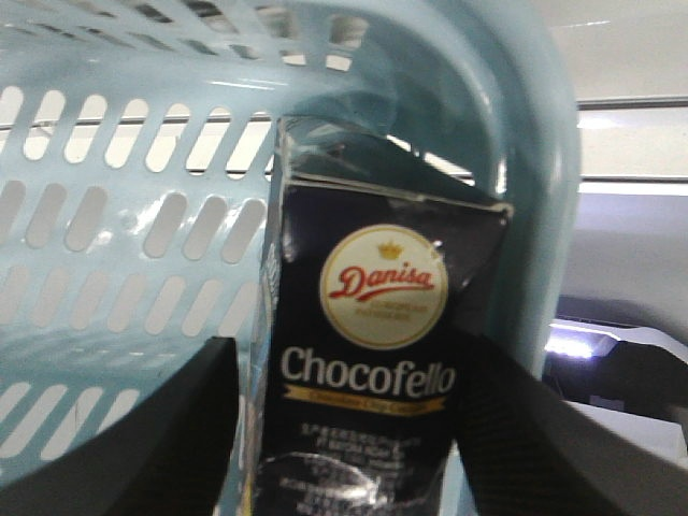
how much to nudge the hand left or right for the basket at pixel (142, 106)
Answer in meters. Centering the tool tip on the basket at pixel (142, 106) calls for a sideways translation of 0.081 meters left.
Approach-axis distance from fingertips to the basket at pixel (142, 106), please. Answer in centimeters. Along where the gripper points, the separation between its tips and the basket at pixel (142, 106) is 11.9 centimeters.
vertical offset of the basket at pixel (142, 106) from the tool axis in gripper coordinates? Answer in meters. The TCP, moving up or down in the gripper's own frame to center on the basket at pixel (142, 106), needs to go 0.044 meters up.
